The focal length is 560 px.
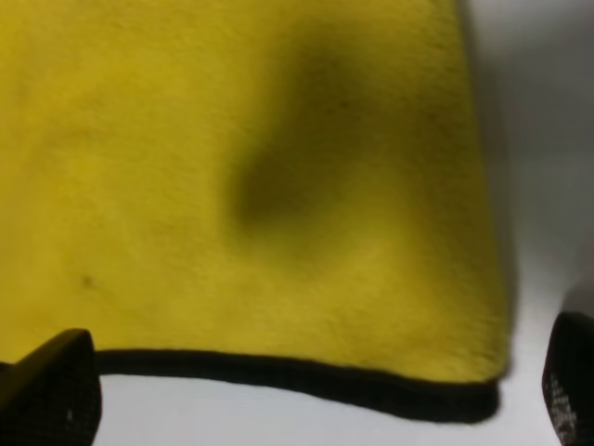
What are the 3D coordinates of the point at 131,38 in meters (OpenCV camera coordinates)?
(-0.042, -0.046, 0.145)

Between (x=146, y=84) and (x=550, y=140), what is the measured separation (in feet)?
0.320

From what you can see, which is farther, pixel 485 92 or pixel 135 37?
pixel 135 37

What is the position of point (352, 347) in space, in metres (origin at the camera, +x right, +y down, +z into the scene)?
(0.014, 0.031, 0.139)

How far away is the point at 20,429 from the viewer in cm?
8.3

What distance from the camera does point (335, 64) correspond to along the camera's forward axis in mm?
122

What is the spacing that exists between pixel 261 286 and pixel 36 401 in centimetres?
6.5

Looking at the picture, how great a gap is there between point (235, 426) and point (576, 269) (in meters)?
0.116

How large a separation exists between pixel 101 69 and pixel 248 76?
4.8cm

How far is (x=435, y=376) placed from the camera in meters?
0.132

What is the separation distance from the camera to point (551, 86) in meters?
0.110

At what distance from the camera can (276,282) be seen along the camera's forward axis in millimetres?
141

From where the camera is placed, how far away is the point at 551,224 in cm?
11.6

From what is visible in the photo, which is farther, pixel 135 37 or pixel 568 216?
pixel 135 37

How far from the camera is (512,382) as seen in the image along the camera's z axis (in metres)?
0.128

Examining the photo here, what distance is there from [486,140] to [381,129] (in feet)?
0.070

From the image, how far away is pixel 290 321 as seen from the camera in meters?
0.143

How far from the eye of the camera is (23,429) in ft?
0.276

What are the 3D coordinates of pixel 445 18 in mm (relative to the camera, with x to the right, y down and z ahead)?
(30, -40, 113)

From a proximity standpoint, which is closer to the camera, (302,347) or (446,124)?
(446,124)

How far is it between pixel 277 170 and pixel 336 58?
2.9cm
